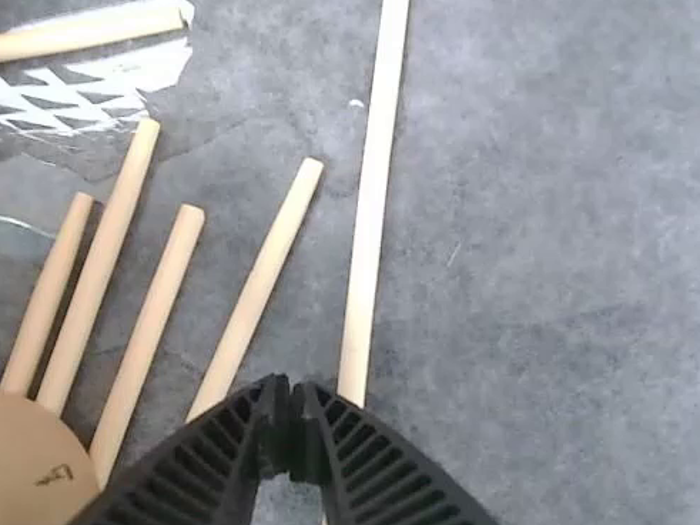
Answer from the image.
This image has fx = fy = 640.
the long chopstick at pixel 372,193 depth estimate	0.142 m
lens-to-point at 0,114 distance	0.147 m
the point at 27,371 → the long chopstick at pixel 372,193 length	0.084 m
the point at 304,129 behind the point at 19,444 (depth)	0.037 m
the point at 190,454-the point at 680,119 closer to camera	The point at 190,454
